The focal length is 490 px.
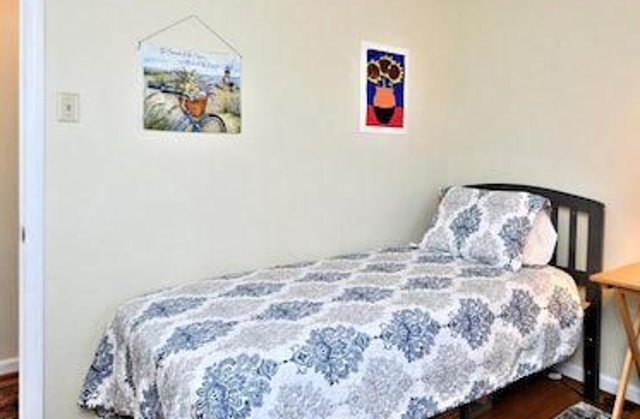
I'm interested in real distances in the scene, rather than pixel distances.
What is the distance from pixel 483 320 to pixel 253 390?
102cm

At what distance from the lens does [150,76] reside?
2251mm

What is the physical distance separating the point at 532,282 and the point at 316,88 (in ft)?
5.03

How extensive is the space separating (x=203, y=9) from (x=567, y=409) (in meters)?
2.64

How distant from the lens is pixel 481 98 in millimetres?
3118

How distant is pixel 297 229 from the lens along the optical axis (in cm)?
276

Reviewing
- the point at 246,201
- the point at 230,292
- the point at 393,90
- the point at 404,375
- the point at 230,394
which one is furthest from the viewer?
the point at 393,90

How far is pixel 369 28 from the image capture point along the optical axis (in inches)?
114

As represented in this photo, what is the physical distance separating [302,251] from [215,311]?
0.95 m

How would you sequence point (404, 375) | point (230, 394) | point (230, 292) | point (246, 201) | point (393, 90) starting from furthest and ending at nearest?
point (393, 90), point (246, 201), point (230, 292), point (404, 375), point (230, 394)

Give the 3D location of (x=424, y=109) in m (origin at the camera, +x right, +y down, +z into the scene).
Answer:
(0.72, -0.68, 3.24)

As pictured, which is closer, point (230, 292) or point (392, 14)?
point (230, 292)

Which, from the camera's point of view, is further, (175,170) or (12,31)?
(12,31)

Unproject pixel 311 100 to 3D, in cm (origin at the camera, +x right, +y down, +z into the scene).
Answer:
(-4, -61, 273)

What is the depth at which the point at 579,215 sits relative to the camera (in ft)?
8.60

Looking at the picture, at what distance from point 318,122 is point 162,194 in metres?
0.93

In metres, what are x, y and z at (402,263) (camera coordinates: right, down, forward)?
(0.44, 0.28, 2.58)

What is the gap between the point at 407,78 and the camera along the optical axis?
3115 millimetres

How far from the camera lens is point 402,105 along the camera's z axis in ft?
10.2

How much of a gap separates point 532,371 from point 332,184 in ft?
4.68

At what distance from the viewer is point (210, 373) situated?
1.48m

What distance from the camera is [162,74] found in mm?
2274
